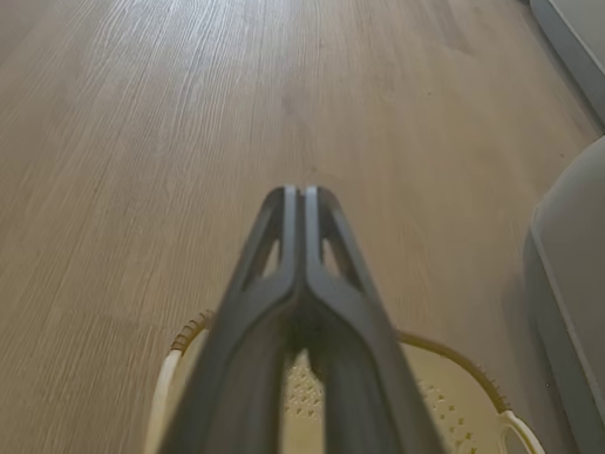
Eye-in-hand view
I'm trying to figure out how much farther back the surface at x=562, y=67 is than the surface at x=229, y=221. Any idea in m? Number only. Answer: 0.761
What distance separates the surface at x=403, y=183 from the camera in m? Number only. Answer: 0.931
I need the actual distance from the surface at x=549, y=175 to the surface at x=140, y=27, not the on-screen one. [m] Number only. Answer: 0.817
